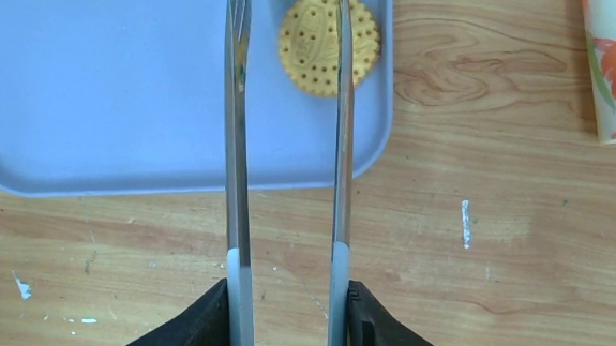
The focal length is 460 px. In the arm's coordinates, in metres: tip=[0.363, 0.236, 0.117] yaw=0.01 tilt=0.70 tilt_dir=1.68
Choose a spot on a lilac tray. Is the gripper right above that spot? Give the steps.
Lilac tray: pixel (86, 68)
Going straight down, the gripper lands at: (314, 238)
Offset right in the image ≈ -0.117 m
Offset up in the image ≈ 0.087 m
Image right, in the arm's axes = (cos(yaw), sin(yaw)) = (cos(0.01), sin(0.01)) = (1.000, 0.010)
Image up, in the arm's axes = (-sin(yaw), cos(yaw)) = (-0.010, 1.000)
Move = offset right × image right + offset up × image up = -0.117 × (1.000, 0.010) + 0.087 × (-0.010, 1.000) = (-0.118, 0.086) m
Goal = tip + move = (0.363, 0.236) + (-0.118, 0.086) = (0.245, 0.322) m
Length of the move = √((-0.118)² + 0.086²) = 0.146 m
Lined up (within 0.02 m)? 0.146 ≥ 0.02, so no
